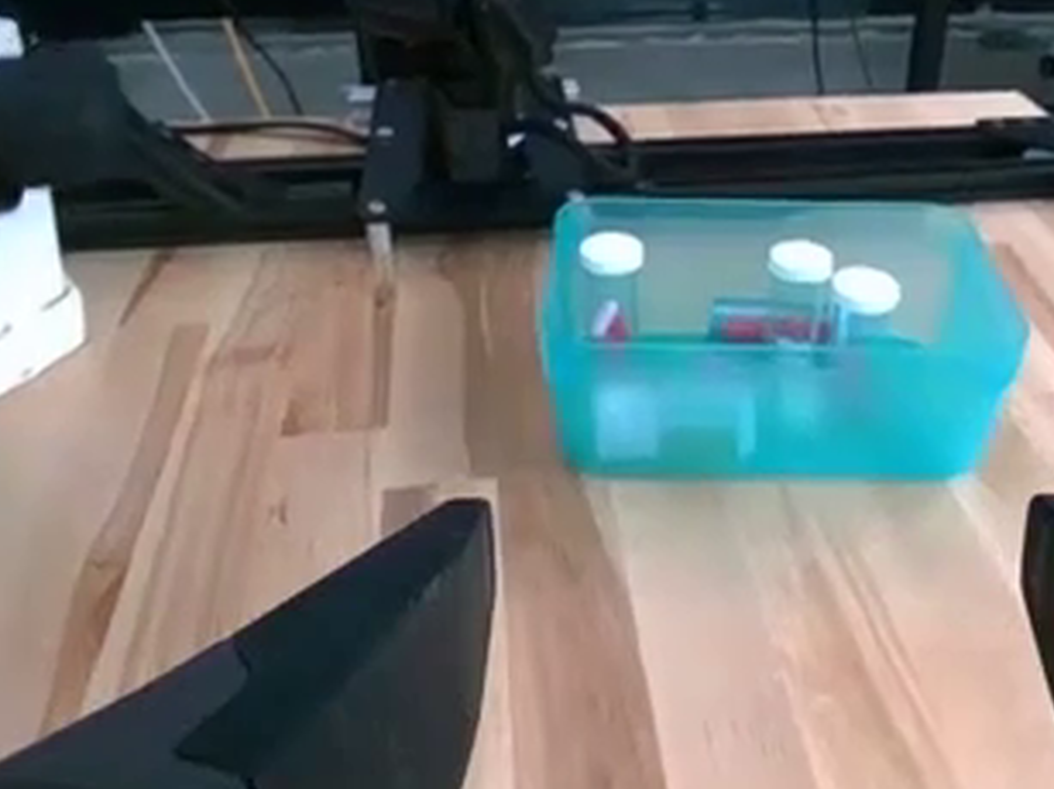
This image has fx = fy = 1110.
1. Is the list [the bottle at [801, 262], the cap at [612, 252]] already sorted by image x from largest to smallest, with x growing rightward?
yes
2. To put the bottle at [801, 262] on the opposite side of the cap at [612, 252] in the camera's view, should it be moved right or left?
left
